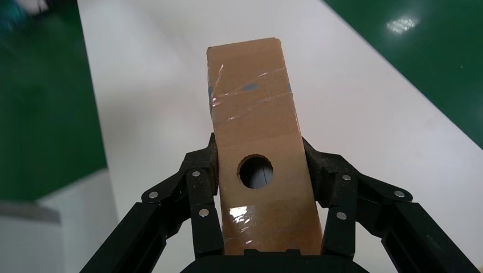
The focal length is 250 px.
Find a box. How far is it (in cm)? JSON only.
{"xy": [270, 221], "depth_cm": 12.8}
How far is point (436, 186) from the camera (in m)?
0.403
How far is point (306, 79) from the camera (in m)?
0.524
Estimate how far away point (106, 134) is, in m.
0.521
